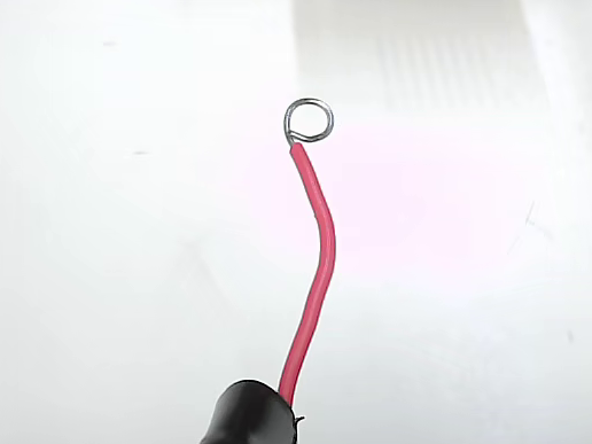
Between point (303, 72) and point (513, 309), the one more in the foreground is point (513, 309).
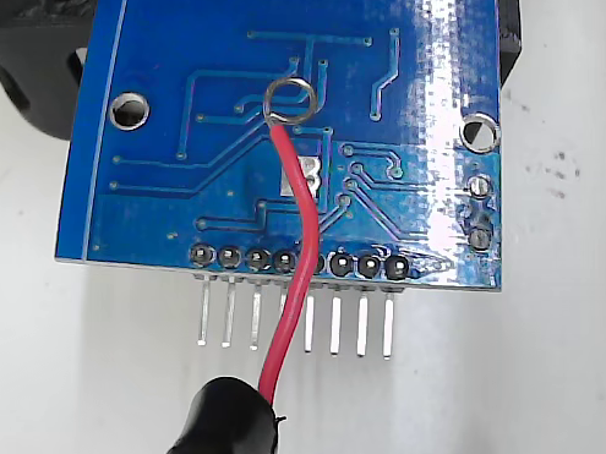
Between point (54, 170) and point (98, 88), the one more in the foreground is point (98, 88).
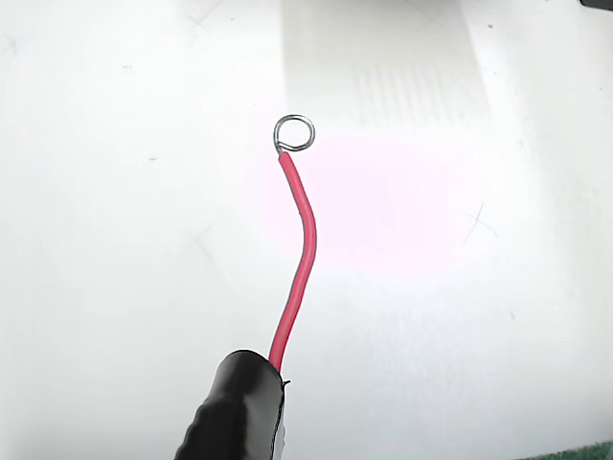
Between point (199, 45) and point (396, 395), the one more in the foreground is point (396, 395).
